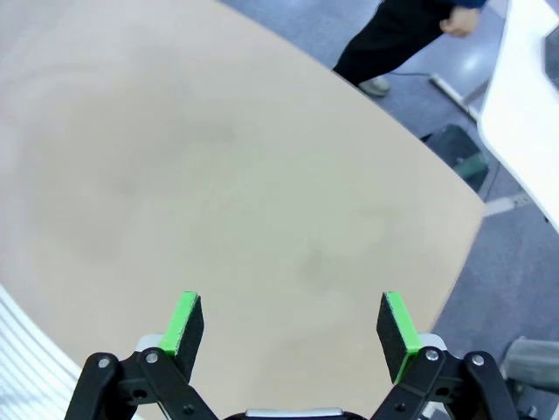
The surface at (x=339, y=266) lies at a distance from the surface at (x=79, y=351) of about 15.1 inches.
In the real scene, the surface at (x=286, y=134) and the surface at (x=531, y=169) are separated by 22.4 inches, point to point.
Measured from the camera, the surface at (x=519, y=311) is 57.9 inches away.
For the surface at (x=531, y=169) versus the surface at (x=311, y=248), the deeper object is the surface at (x=531, y=169).
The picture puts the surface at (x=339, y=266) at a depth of 16.8 inches.
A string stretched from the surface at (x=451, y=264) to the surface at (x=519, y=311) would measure 64.0 inches.
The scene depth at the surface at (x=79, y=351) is 13.7 inches.
